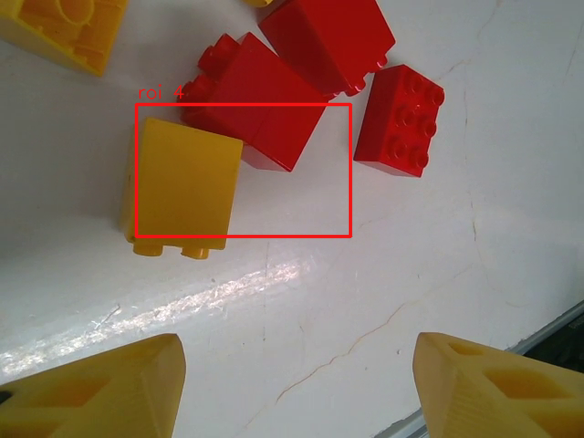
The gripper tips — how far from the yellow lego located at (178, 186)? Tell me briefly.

About 6.2 centimetres.

